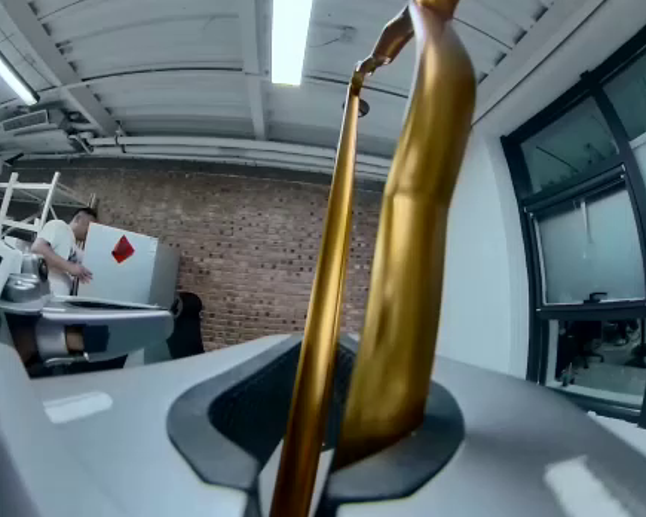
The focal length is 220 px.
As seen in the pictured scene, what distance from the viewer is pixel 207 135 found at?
209.0cm

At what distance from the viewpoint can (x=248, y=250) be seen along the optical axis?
2.077 metres

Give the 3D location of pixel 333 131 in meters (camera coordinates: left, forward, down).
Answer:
(-0.108, 2.056, -1.289)

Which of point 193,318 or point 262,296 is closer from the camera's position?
point 193,318

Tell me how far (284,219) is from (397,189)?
217.2 cm

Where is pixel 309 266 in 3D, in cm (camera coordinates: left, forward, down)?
(12.8, 216.1, 8.0)

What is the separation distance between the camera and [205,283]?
197.3 cm

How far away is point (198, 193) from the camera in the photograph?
6.686 ft

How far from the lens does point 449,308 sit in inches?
75.11

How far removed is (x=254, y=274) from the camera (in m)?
2.063

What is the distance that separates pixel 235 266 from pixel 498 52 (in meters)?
2.769

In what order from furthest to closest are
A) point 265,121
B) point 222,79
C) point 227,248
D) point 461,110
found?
point 227,248 → point 265,121 → point 222,79 → point 461,110

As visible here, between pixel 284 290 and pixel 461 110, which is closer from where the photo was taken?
pixel 461 110

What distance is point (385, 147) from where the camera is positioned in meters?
2.298

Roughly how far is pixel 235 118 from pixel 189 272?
1.571m

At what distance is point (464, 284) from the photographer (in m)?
1.739

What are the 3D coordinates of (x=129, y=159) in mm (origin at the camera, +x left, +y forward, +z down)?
(2214, 1923, -1053)

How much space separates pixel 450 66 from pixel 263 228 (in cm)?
217.3

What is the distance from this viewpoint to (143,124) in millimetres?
1802

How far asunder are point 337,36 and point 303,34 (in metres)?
0.446

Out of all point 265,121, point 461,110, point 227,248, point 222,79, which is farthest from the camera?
point 227,248

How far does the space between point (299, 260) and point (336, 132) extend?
1.362 meters

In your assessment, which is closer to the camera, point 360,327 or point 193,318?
point 193,318
